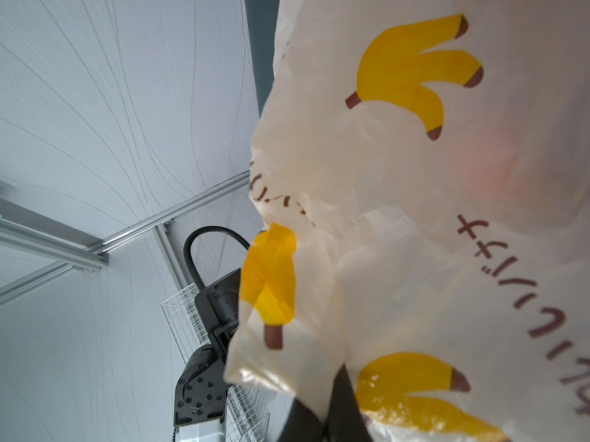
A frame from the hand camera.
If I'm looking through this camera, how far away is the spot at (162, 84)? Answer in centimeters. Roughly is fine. 52 cm.
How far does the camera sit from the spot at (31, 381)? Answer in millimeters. 723 mm.
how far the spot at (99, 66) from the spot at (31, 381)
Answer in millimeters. 764 mm.
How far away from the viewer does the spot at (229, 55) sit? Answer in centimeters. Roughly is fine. 54 cm.
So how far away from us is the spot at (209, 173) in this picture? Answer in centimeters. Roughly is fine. 81 cm.
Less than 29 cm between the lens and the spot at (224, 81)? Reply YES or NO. NO.
